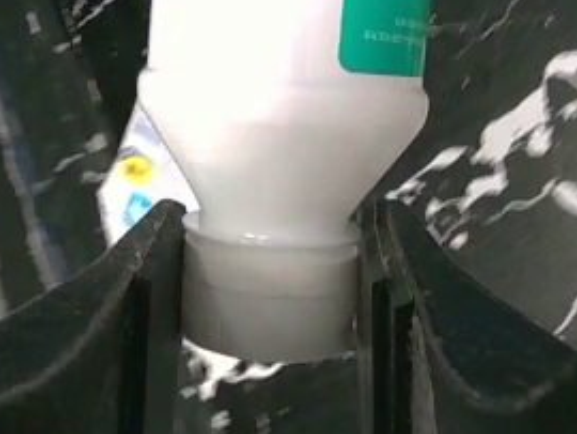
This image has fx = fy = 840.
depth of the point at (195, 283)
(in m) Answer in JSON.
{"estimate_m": 0.133}
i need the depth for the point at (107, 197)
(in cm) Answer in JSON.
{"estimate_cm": 35.9}
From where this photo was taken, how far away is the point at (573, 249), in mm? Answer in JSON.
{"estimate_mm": 247}
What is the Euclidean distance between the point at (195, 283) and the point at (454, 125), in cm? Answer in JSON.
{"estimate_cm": 15.6}
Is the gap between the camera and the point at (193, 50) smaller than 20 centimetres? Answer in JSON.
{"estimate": true}
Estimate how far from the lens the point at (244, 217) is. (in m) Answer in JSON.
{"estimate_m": 0.126}
